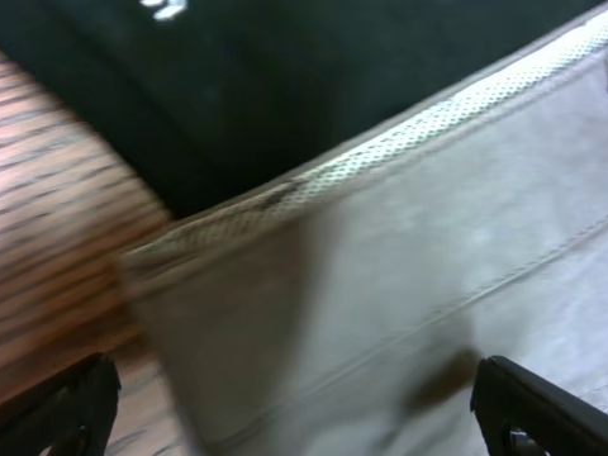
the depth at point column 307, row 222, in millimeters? That's 88 mm.
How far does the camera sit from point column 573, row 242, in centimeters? Point column 573, row 242 sits about 10.5 cm away.
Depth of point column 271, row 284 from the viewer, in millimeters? Maybe 87 mm.
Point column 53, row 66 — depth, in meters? That's 0.088 m.
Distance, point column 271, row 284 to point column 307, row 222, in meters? Straight line: 0.015 m.
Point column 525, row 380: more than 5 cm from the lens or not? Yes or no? yes
